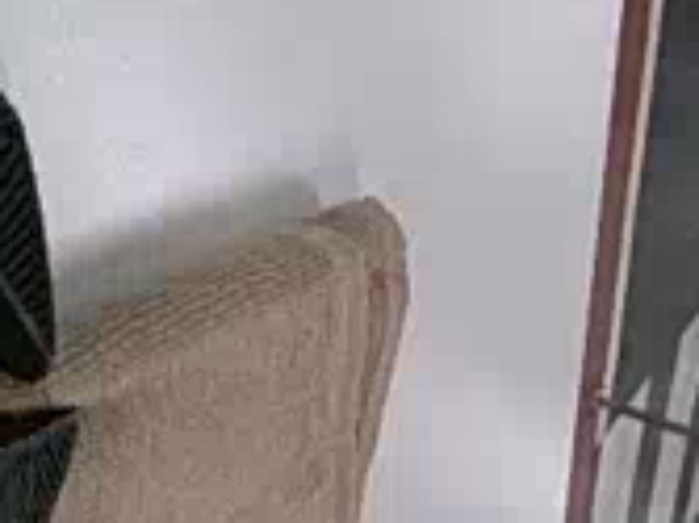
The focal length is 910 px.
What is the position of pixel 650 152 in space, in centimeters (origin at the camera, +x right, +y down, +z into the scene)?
(111.2, -39.7, 334.0)

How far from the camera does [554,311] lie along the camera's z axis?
46.6cm

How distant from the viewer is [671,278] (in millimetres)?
4020

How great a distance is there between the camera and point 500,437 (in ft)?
1.493

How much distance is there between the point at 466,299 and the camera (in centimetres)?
38.7

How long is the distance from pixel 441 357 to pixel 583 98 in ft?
0.464

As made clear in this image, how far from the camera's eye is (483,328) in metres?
0.405

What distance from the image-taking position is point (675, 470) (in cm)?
515.5

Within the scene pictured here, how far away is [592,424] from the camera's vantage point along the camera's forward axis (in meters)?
3.544

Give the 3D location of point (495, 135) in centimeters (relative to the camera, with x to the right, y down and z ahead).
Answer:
(6.0, -5.0, 37.2)

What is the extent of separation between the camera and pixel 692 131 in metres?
3.670

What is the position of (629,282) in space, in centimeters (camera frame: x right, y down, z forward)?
(110.5, 8.5, 353.5)

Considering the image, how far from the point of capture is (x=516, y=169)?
39.4cm
